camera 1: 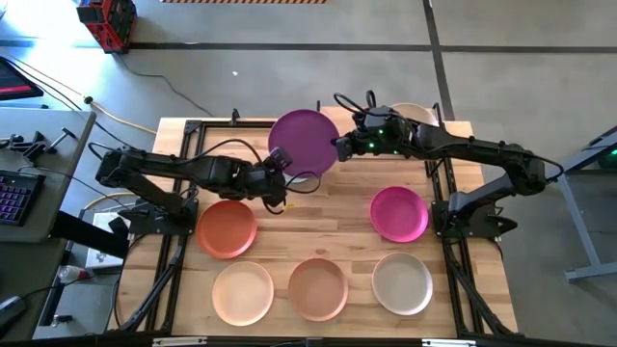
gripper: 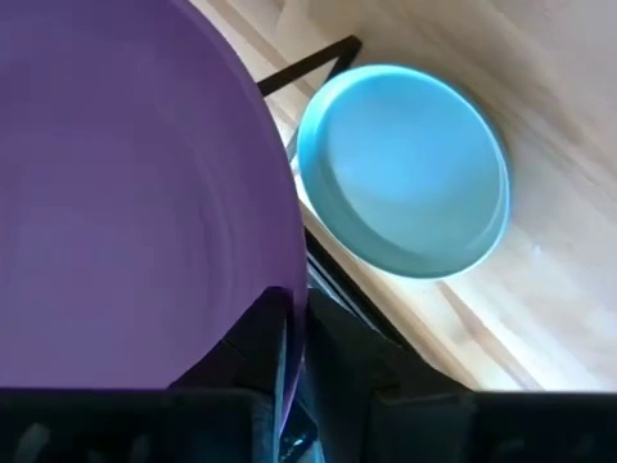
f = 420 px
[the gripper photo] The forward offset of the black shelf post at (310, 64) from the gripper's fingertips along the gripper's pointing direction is 204 millimetres.
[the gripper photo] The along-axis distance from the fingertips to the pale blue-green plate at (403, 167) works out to 245 millimetres.
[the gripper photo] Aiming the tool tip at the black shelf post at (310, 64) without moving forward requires 23 millimetres right and 67 millimetres up.
